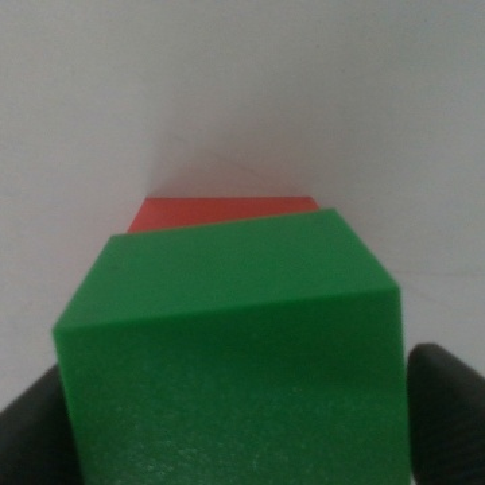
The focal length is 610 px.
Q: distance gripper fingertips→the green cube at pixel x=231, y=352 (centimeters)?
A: 3.0 centimeters.
